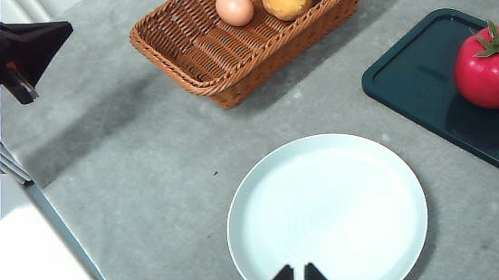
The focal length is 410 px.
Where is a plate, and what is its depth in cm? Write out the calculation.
Pixel: (263, 198)
Edges: (232, 202), (426, 233)
Size in the image = sqrt((426 - 232)^2 + (233 - 202)^2) = 196 px
True size ≈ 18.6 cm
Distance = focal length * true size / size in the image = 410 * 18.6 / 196 = 38.9 cm
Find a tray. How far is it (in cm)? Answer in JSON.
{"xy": [426, 85], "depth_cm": 45.5}
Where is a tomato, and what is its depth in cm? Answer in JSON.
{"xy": [498, 64], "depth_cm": 37.3}
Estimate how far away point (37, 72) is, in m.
0.455
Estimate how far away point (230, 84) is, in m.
0.442
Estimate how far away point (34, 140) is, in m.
0.548
